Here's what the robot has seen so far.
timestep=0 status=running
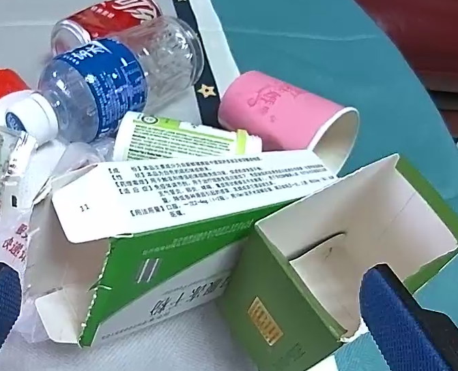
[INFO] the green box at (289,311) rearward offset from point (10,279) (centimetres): 6.8
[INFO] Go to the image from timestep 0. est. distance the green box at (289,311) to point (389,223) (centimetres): 7.6
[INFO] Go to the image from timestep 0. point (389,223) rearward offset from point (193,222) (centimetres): 5.7
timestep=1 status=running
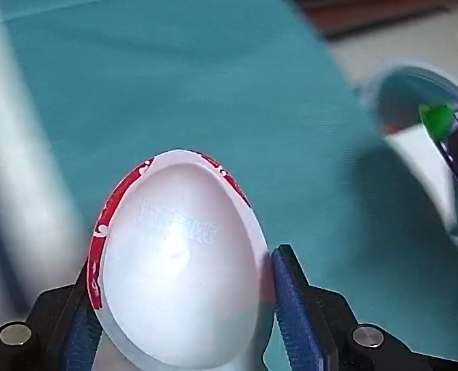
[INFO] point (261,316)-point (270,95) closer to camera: point (261,316)
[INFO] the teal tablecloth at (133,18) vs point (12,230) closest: point (12,230)
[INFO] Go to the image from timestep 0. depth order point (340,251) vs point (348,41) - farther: point (348,41)
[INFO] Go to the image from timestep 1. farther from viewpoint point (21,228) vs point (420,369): point (21,228)
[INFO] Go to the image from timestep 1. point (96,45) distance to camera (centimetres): 24.2
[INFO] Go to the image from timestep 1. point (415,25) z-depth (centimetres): 133.6
